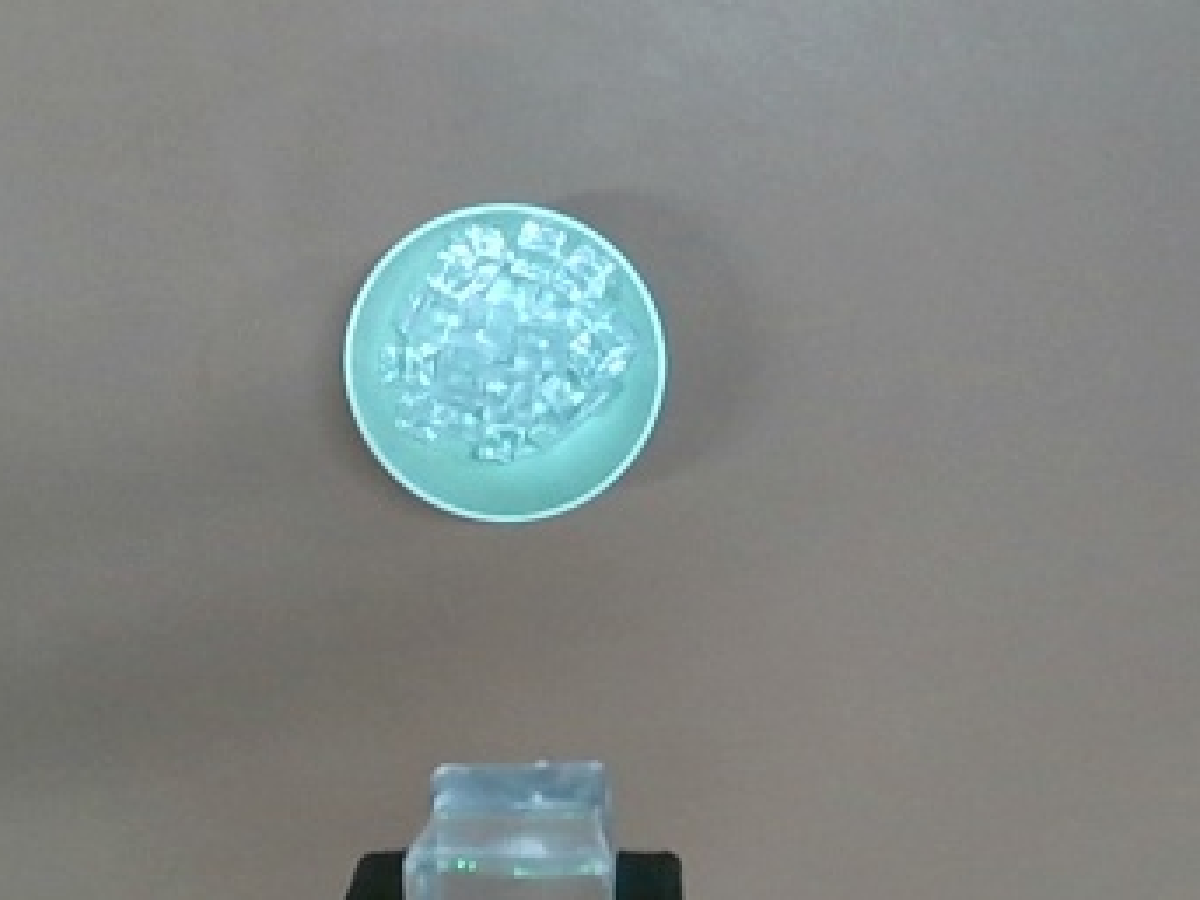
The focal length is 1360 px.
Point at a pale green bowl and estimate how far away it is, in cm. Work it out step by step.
Position in the image: (533, 488)
Edges: (344, 362), (662, 362)
Apparent size = 662 - 344 = 318 px
True size ~ 13.5 cm
Distance from the camera = focal length * true size / apparent size = 1360 * 13.5 / 318 = 57.7 cm
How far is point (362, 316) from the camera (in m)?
0.567
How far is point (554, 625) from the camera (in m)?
0.641
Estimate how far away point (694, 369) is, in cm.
61.7
